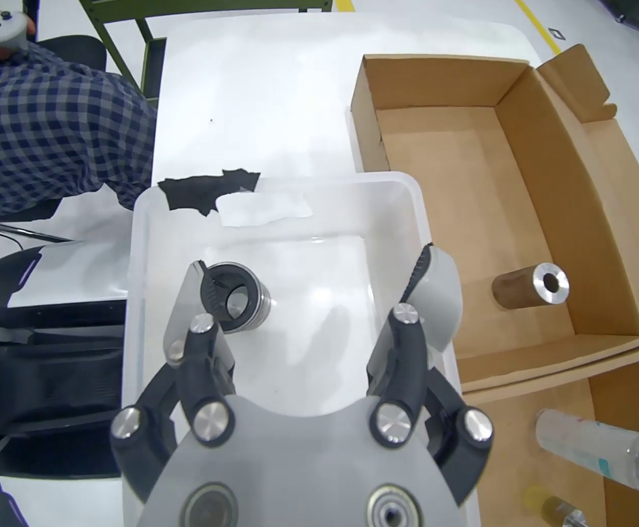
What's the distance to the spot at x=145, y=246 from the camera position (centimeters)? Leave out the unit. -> 15.2
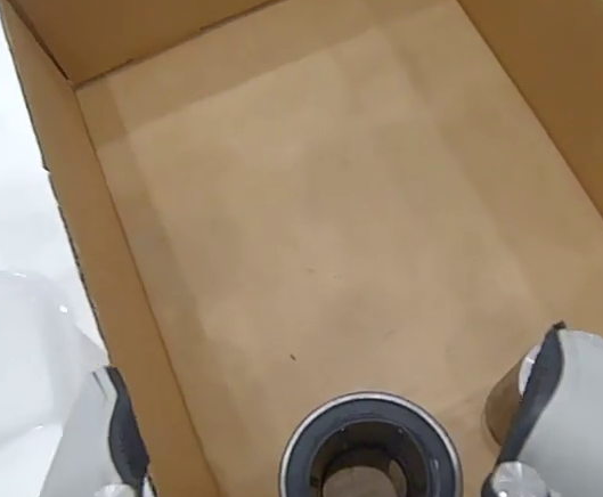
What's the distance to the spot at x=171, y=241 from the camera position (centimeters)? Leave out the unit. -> 26.3
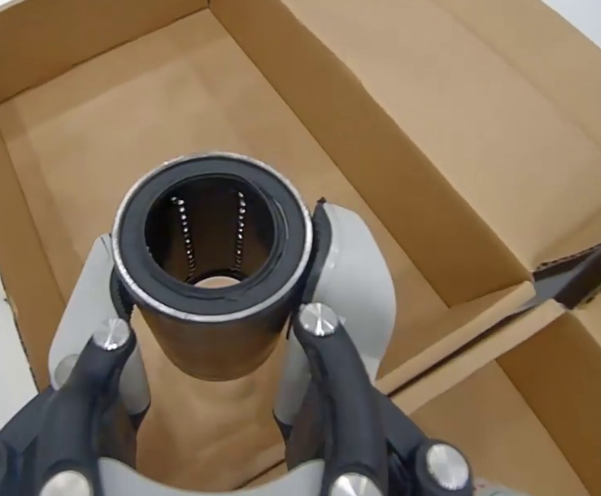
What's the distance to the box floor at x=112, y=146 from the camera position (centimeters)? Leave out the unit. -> 26.3
